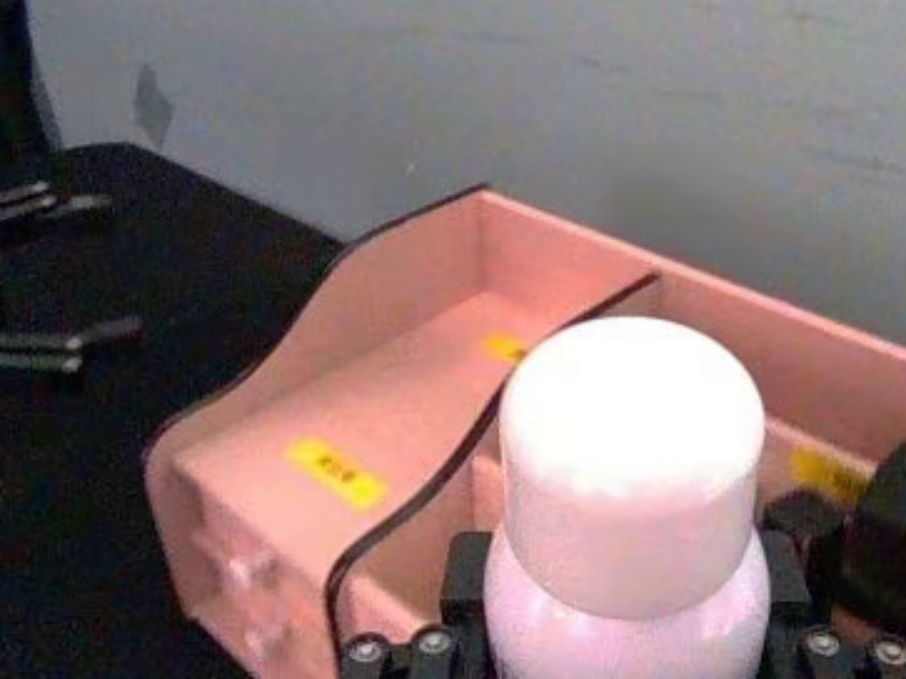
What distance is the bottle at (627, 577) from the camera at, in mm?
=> It's 119 mm away.
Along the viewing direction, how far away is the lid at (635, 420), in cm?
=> 11.8 cm or so.
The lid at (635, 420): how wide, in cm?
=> I'd say 3.1 cm.
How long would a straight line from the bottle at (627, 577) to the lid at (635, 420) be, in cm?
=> Just about 1.9 cm.
